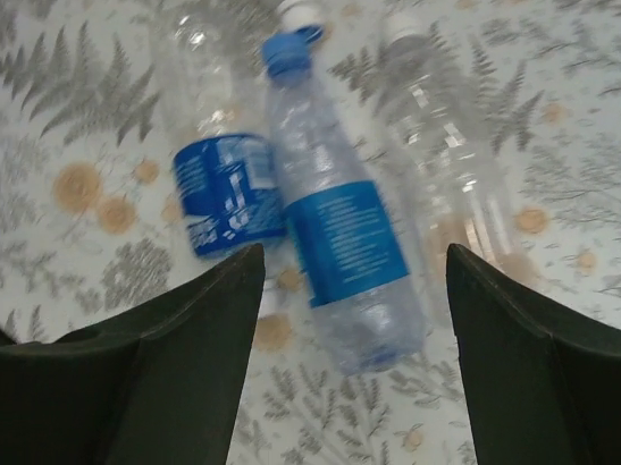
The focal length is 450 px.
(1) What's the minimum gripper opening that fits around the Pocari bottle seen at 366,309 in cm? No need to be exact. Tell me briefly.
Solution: Looks like 6 centimetres.
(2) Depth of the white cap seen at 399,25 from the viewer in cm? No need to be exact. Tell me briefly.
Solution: 30 centimetres from the camera.
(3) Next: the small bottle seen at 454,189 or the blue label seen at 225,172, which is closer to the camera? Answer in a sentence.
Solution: That would be the blue label.
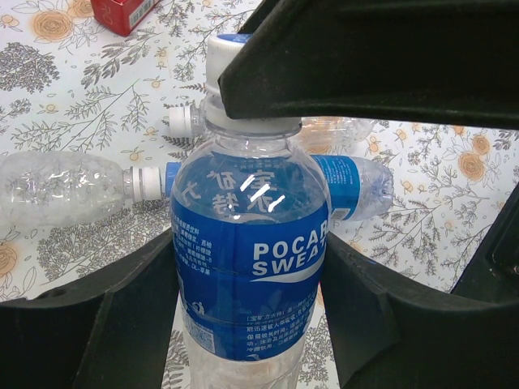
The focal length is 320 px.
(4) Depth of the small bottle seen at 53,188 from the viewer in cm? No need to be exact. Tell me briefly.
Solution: 25 centimetres from the camera.
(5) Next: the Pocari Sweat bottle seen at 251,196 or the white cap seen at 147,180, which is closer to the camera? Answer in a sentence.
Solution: That would be the Pocari Sweat bottle.
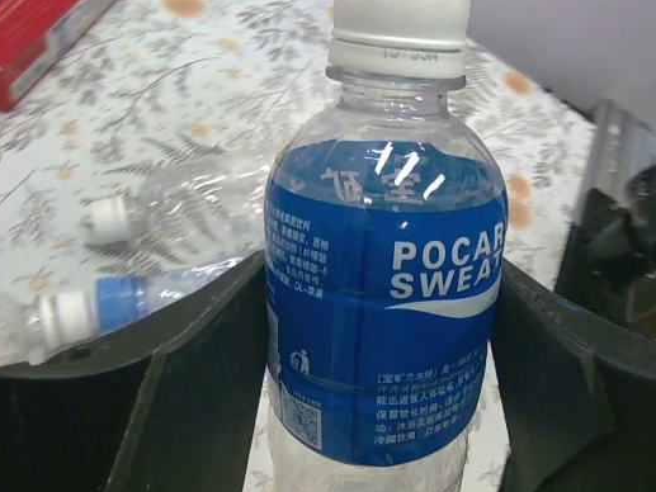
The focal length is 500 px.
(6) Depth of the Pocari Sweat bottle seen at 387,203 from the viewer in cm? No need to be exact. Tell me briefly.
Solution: 10 centimetres from the camera.
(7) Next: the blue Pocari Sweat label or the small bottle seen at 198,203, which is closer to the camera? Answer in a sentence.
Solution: That would be the blue Pocari Sweat label.
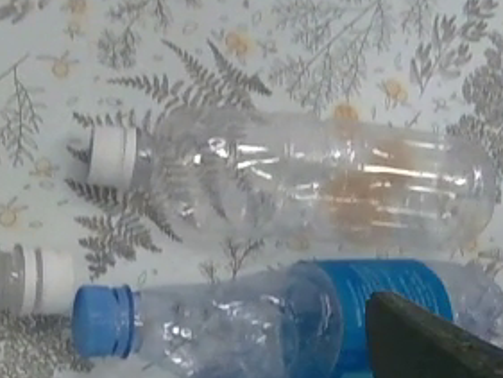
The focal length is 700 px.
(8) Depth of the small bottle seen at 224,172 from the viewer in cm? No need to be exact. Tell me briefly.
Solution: 39 centimetres from the camera.
